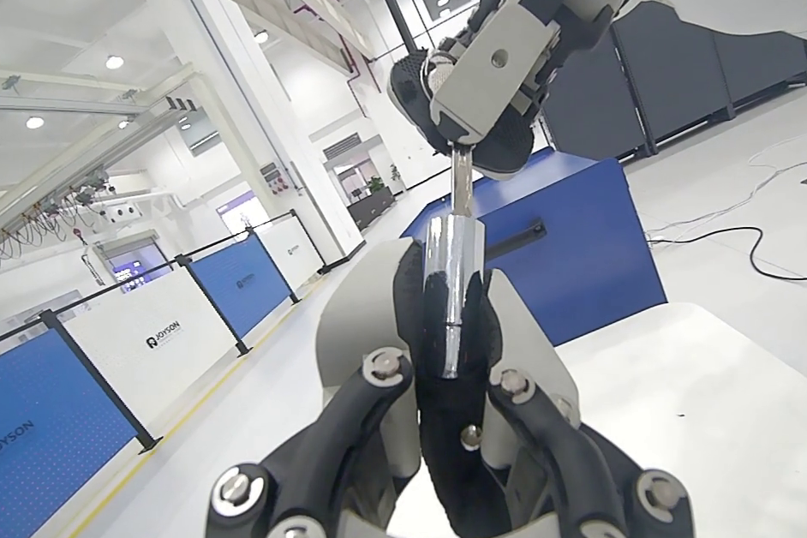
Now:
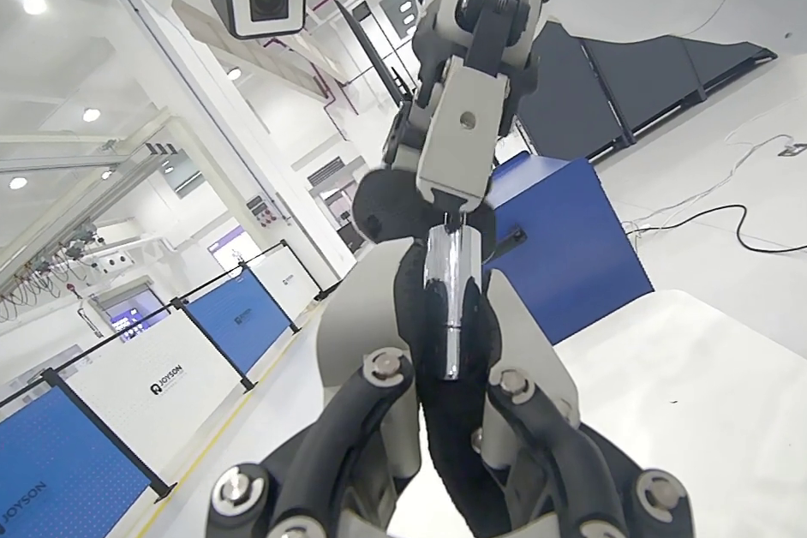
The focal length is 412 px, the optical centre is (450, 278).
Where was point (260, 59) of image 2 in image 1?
[288, 25]
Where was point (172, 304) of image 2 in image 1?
[176, 261]
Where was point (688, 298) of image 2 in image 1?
[703, 312]
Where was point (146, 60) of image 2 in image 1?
[175, 13]
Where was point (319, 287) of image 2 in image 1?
[323, 261]
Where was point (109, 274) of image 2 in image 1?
[116, 224]
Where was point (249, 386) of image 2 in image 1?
[244, 351]
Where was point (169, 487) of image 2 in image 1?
[154, 441]
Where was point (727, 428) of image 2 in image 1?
[734, 445]
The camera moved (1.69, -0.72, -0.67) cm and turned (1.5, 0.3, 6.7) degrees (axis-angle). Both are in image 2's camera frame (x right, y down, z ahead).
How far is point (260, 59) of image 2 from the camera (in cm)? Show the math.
Same point in image 1: (288, 25)
Lens distortion: small
With the camera's turn undone = (288, 25) rotated by (-1.5, -0.3, -6.7) degrees = (260, 59)
Disparity in x = 260 − 260 = 0 px, too small to triangulate
Estimated depth ≈ 653.1 cm
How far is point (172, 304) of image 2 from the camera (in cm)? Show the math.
Same point in image 1: (176, 261)
Lens distortion: small
With the camera's turn undone = (176, 261) rotated by (-1.5, -0.3, -6.7) degrees = (173, 304)
Disparity in x = 173 − 172 = 1 px, too small to triangulate
Estimated depth ≈ 397.8 cm
